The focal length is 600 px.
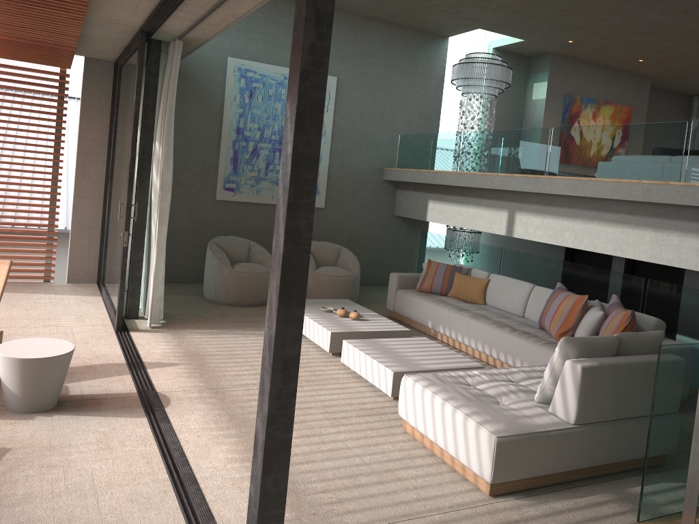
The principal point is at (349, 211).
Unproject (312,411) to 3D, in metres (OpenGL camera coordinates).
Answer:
(-0.27, -1.45, -4.38)

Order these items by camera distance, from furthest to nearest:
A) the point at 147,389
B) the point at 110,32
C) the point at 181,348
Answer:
the point at 110,32 → the point at 181,348 → the point at 147,389

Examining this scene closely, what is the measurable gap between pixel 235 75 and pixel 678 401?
704 cm

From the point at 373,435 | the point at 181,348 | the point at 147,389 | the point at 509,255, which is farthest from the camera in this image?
the point at 509,255

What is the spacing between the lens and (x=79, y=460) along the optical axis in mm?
3380

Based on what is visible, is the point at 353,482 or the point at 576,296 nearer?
the point at 353,482

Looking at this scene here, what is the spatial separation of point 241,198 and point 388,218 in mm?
2538

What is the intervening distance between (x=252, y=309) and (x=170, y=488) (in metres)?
4.26

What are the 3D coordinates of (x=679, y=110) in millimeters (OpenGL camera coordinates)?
(7164, 2198, -13093)

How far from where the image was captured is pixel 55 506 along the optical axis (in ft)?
9.56

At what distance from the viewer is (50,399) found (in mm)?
3978

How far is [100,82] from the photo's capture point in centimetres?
792

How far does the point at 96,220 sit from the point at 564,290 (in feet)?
19.4

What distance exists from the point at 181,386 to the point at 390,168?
584cm

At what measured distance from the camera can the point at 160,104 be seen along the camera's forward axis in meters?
6.30

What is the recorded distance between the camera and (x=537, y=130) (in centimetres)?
715

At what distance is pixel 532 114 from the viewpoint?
11.0 m

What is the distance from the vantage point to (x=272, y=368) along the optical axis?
2.43 metres

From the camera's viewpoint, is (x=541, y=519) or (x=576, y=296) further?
(x=576, y=296)

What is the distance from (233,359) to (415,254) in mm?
5465

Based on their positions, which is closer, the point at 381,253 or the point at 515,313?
the point at 515,313

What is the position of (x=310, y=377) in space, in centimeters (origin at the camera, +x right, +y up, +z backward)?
(-33, -141, -511)

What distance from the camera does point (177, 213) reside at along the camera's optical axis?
851cm
